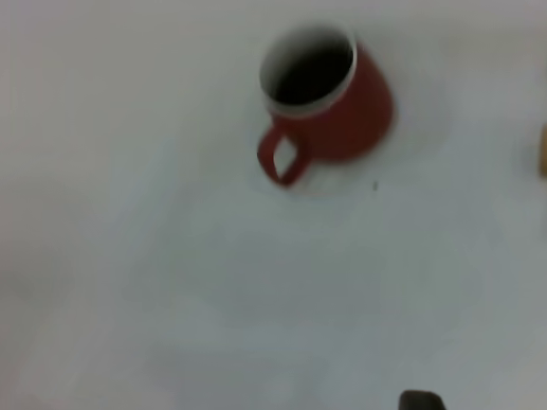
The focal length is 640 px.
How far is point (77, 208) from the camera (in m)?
0.63
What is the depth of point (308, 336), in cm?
49.3
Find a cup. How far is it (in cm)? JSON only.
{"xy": [328, 100], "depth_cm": 45.4}
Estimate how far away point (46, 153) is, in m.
0.66
